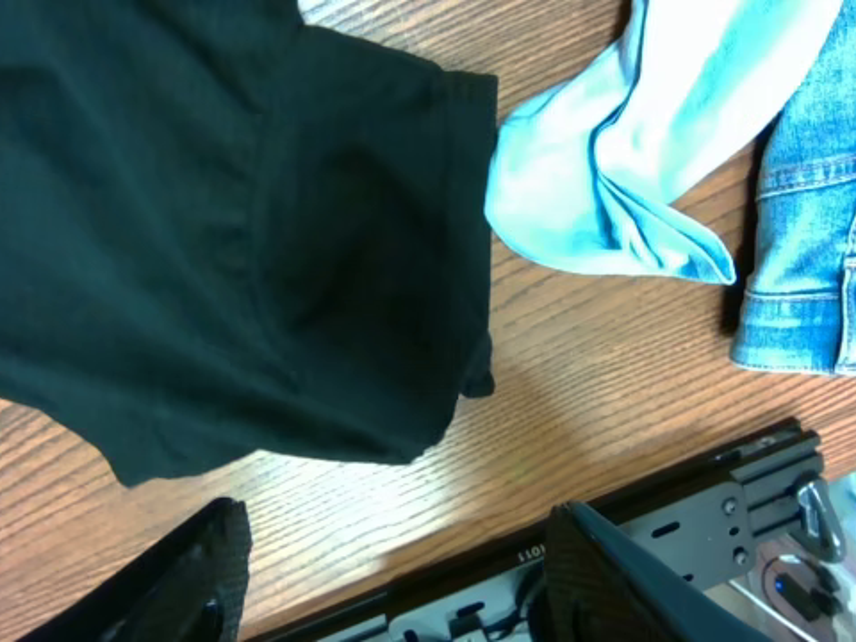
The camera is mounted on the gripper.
Prompt: Figure out the distance from the fingertips to the garment at (161, 230). Give it in inches. Roughly is fine. Just the number.
Response: 7

Prompt: Give the end-effector-frame move to the light blue cloth at (621, 136), all three parts. Give it in inches. Roughly is fine.
Response: 4 right / 2 up / 7 forward

